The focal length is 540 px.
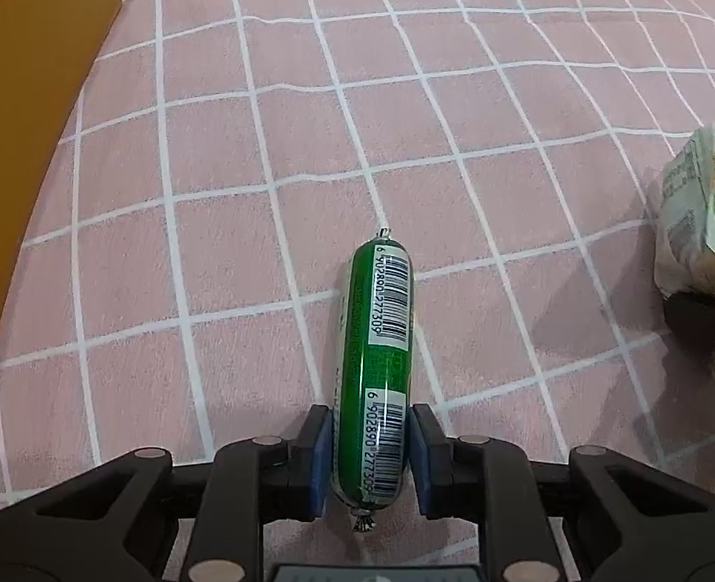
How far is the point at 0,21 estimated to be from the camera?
0.443ft

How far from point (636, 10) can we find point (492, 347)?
0.250 metres

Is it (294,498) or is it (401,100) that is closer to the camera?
(294,498)

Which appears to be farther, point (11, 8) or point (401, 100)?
point (401, 100)

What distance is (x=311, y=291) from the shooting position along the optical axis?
18.6cm

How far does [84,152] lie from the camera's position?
0.197 m

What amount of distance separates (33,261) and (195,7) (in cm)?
14.7

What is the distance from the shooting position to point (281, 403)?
0.170 metres

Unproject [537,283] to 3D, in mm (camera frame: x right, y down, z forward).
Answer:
(68, -3, 195)

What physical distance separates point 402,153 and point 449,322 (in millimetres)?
72

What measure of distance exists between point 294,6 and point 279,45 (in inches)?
1.19

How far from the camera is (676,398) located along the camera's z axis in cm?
18.3

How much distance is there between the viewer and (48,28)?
0.168 metres

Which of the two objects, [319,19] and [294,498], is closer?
[294,498]

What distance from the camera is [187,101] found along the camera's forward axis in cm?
20.9

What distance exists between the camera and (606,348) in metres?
0.187

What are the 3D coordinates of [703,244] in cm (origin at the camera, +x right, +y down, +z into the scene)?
(10.3, -1.4, 13.6)
